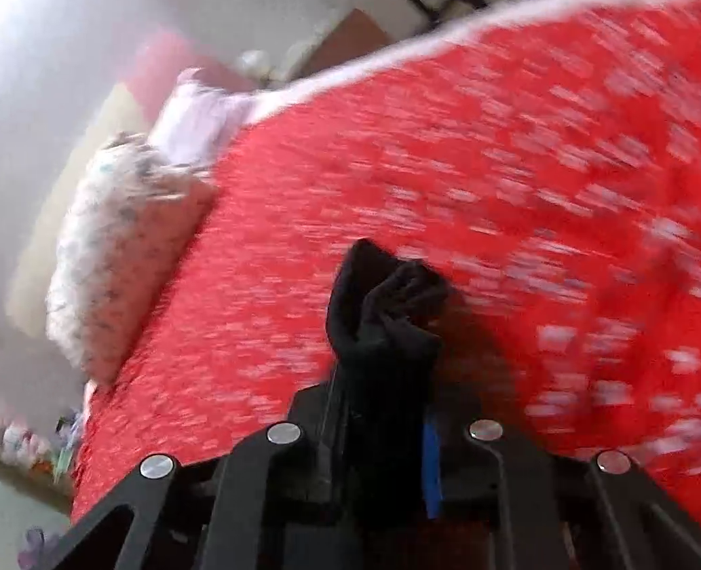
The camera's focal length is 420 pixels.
* **the point at (180, 386) distance from lens:** 20.6 inches.
* **farther of the point at (502, 503) and the point at (218, 383):** The point at (218, 383).
* **sensor-to-point at (485, 490) distance:** 2.5 inches.
